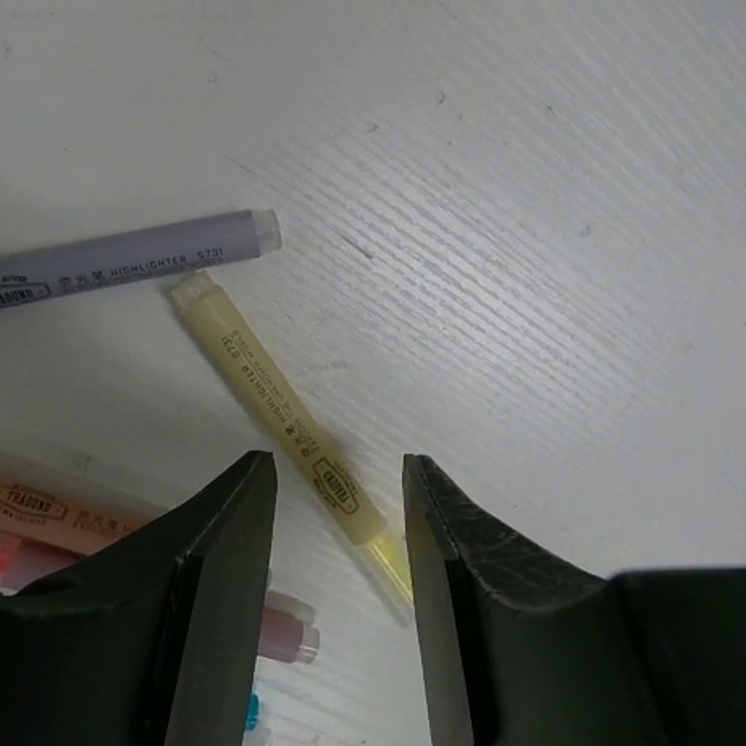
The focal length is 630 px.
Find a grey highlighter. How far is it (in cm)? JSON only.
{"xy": [83, 278], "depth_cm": 14.1}
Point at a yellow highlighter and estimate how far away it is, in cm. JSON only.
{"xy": [280, 417], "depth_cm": 15.9}
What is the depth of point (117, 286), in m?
0.15
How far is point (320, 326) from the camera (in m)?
0.16
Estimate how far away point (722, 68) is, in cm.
17.9
